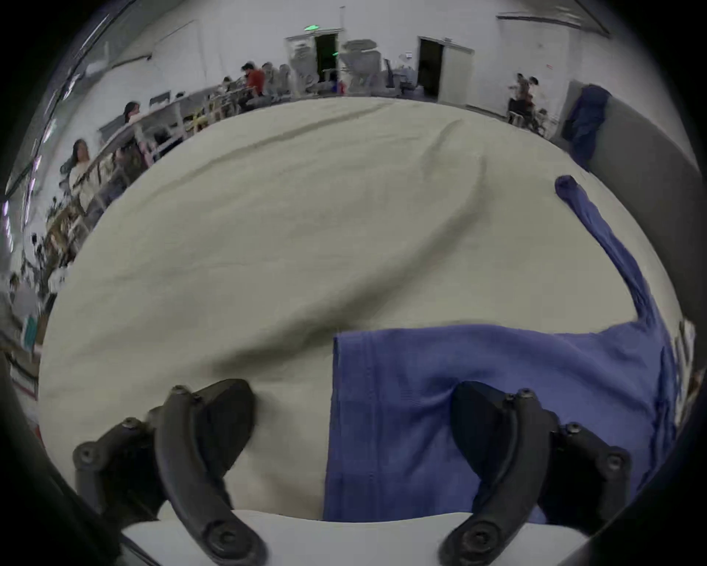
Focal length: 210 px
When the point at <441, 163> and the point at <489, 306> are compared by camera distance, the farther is the point at <441, 163>.
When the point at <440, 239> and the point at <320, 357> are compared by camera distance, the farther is the point at <440, 239>.
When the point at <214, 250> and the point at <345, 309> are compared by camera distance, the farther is the point at <214, 250>.
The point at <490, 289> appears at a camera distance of 4.8 inches.
